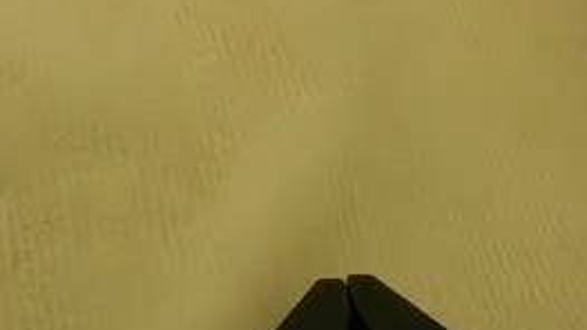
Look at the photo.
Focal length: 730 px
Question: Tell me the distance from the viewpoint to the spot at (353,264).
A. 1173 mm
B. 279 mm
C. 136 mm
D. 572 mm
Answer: C.

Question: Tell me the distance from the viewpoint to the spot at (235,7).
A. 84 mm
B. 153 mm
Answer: B.

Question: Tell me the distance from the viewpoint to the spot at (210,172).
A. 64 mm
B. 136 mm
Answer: B.

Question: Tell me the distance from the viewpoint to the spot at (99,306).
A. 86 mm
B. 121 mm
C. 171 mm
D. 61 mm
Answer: B.

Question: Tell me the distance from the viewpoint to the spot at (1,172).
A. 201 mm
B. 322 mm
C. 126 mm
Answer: C.

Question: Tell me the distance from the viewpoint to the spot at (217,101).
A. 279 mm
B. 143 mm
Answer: B.

